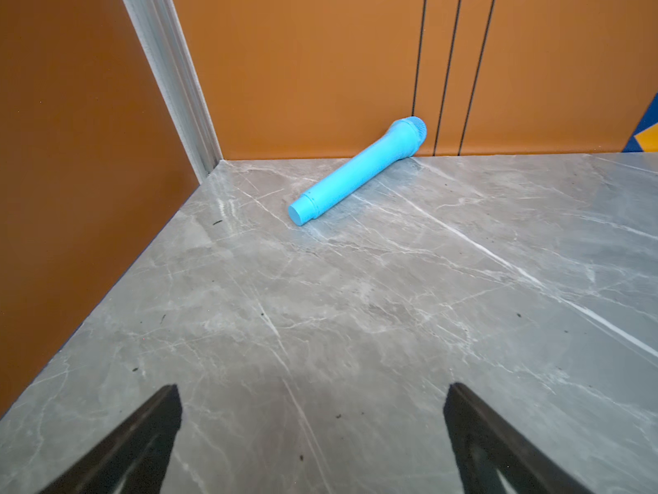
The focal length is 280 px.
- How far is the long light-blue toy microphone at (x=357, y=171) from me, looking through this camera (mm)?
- ~335 millimeters.
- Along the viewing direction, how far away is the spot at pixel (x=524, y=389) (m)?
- ~0.182 meters.
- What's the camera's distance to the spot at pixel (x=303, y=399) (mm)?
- ~186 millimeters.
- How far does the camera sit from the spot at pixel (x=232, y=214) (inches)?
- ~13.5 inches.
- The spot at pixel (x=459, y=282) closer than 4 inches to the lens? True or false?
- False.
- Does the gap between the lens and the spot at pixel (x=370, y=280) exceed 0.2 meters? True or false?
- True.
